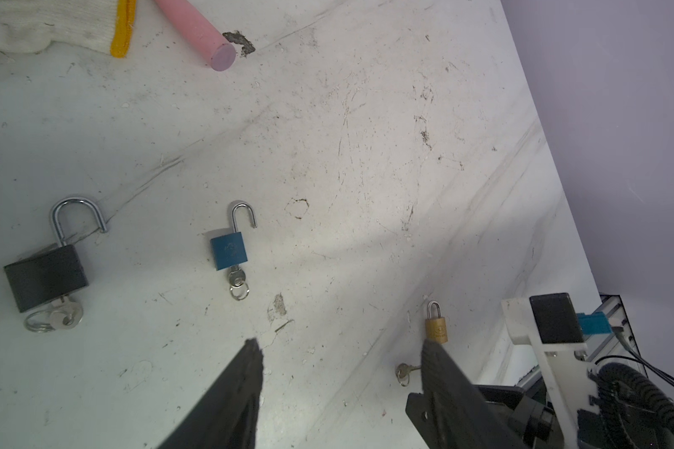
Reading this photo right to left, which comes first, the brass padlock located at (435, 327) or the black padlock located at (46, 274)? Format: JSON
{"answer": "the brass padlock"}
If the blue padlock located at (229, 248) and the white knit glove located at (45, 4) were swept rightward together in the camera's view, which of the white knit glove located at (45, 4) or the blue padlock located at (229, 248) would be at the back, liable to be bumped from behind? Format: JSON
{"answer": "the white knit glove"}
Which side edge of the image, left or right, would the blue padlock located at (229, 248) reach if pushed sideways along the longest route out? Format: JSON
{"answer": "right"}
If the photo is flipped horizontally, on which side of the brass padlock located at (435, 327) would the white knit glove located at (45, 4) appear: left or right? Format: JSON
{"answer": "right"}
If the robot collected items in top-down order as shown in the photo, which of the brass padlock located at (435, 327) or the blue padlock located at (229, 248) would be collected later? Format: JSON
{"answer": "the brass padlock"}
